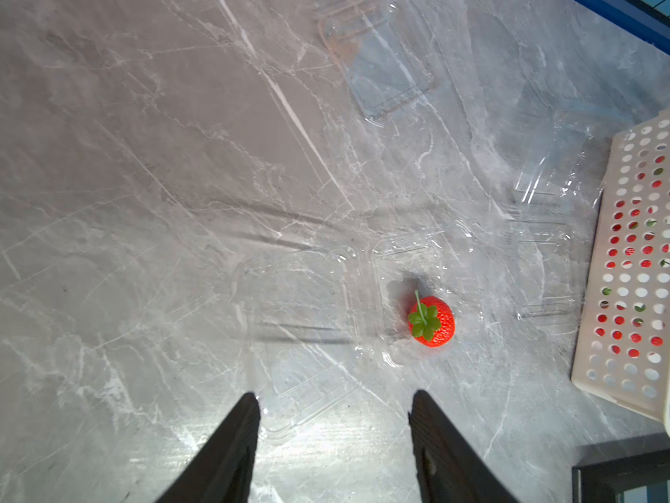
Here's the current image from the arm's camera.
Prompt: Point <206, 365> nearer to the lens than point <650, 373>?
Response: Yes.

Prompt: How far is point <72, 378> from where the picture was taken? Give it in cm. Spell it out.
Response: Nineteen centimetres.

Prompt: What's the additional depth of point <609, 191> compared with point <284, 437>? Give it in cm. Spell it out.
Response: Twelve centimetres.

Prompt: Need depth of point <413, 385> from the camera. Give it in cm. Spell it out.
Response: Twenty-six centimetres.

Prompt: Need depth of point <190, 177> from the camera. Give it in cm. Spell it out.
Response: Twenty-two centimetres.

